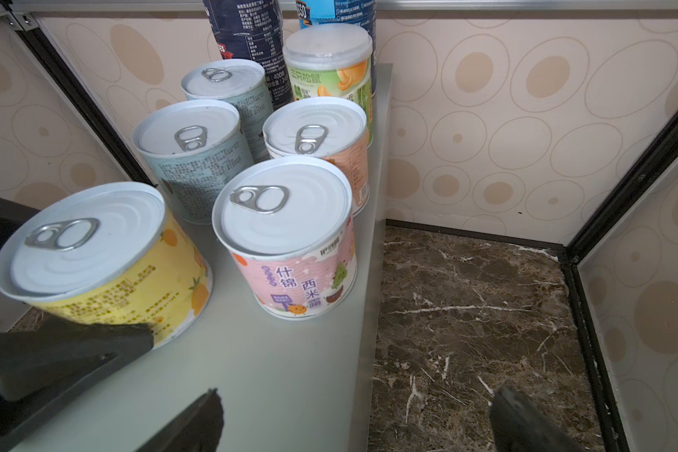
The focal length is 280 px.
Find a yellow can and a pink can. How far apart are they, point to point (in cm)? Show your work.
Yellow can: pixel (102, 259), depth: about 13.2 cm
Pink can: pixel (282, 220), depth: about 14.4 cm
Offset across the image: about 8.4 cm
Depth offset = 14.4 - 13.2 = 1.2 cm
Total distance = sqrt(offset across the image^2 + depth offset^2) = sqrt(8.4^2 + 1.2^2) = 8.5 cm
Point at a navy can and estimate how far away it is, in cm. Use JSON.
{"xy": [246, 23], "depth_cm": 27.4}
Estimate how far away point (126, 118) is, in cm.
70.2
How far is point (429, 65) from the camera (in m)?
0.468
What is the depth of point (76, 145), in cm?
68.8
